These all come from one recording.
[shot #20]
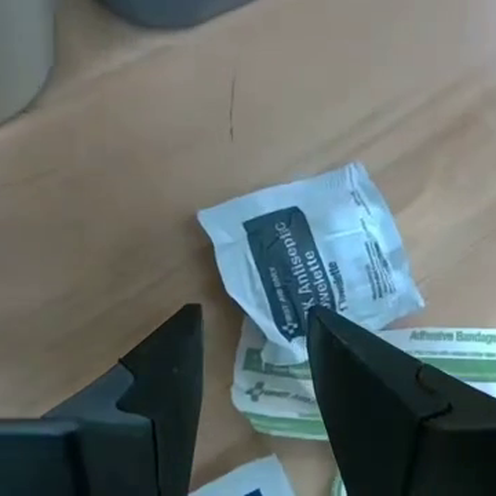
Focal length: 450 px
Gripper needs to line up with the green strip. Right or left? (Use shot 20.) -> right
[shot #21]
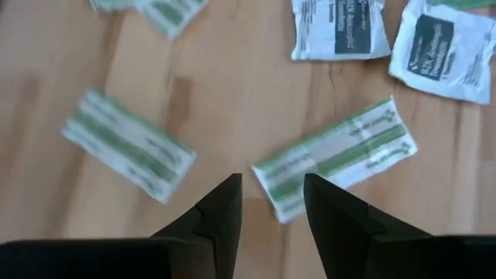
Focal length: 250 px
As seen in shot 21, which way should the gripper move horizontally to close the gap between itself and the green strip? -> left
